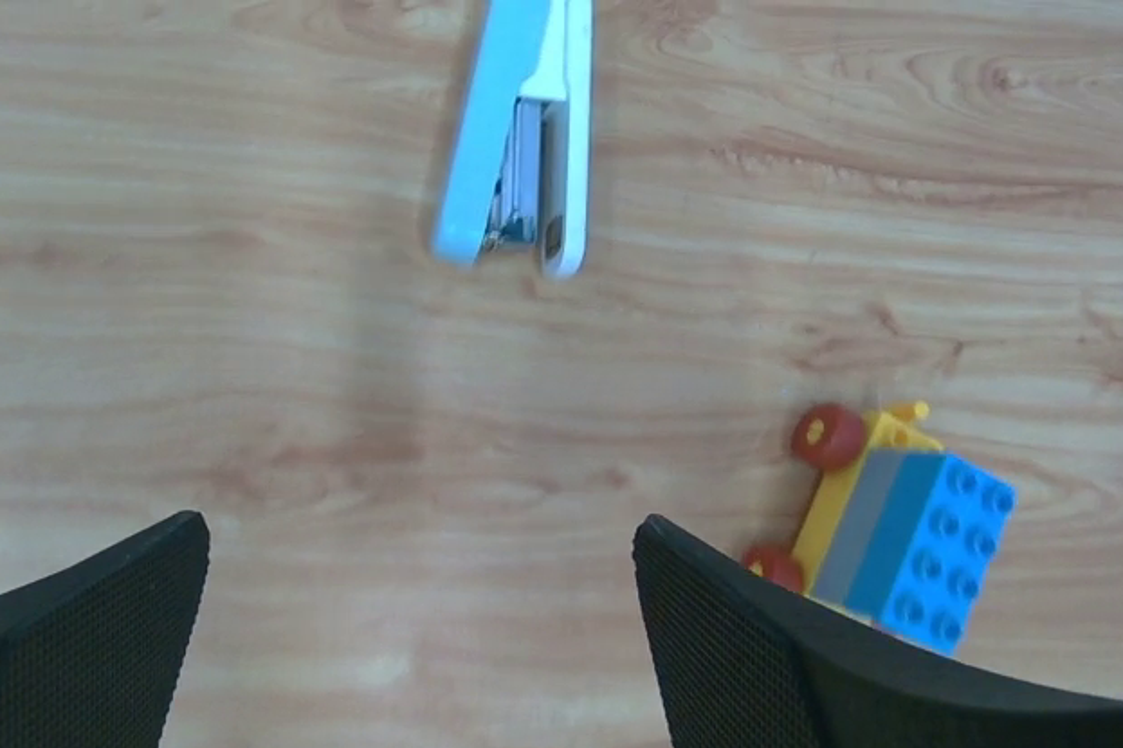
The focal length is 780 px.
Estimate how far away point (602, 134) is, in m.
0.310
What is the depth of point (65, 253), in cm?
27.2
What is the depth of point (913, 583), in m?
0.263
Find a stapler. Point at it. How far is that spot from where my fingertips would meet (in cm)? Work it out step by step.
Where the fingertips would meet: at (418, 530), depth ≈ 14.9 cm
Stapler: at (516, 181), depth ≈ 28.3 cm
Forward = object depth - fingertip depth = 28.3 - 14.9 = 13.4 cm
Right of the fingertips ≈ 3.1 cm
Down from the fingertips ≈ -11.0 cm
Distance = √(forward² + right² + down²) = √(13.4² + 3.1² + (-11.0)²) = 17.6 cm
